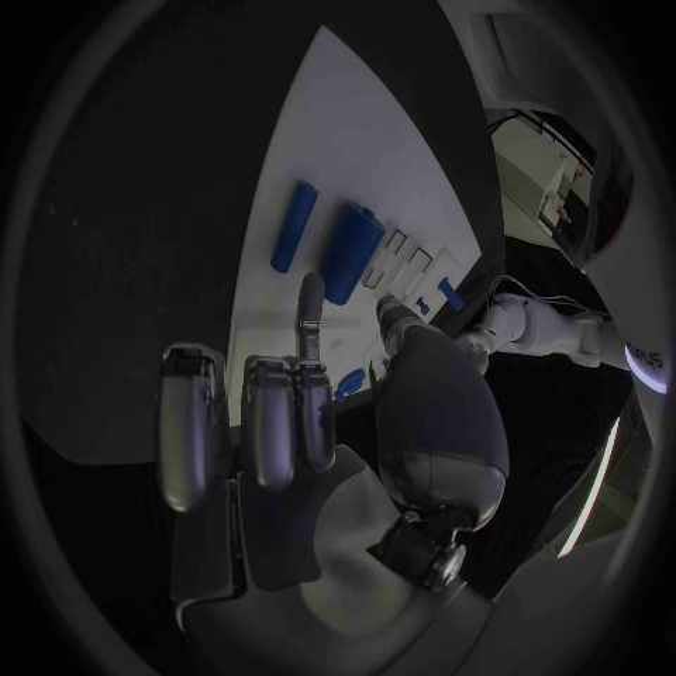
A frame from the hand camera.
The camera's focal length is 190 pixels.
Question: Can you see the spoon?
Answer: No.

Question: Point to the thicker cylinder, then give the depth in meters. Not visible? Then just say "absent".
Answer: <349, 252>, 0.127m

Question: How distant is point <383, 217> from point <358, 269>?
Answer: 0.054m.

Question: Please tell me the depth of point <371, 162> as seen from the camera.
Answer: 0.113m.

